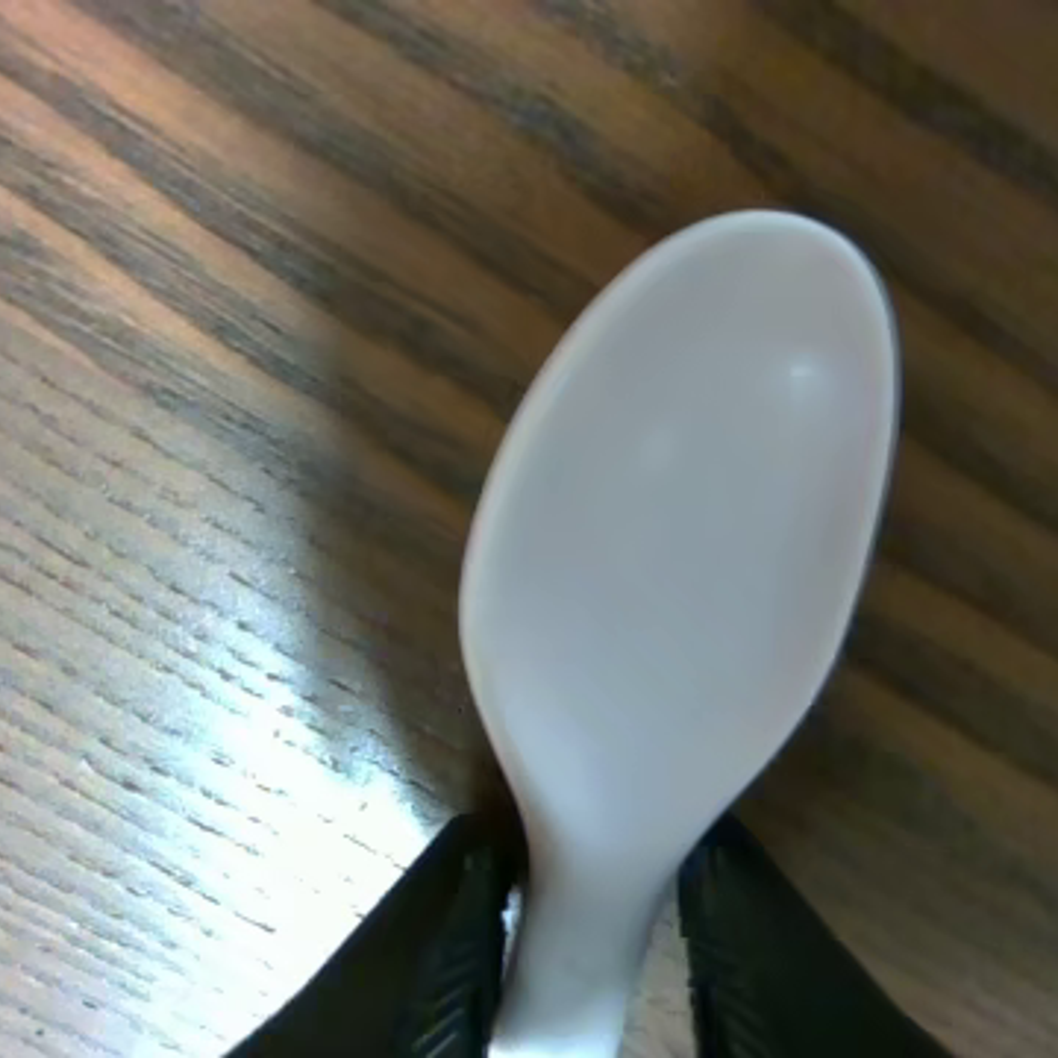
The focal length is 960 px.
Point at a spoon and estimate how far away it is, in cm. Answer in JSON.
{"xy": [689, 471], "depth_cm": 7.9}
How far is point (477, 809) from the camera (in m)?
0.095
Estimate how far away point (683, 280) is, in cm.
7.6
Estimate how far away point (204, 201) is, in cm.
7.9
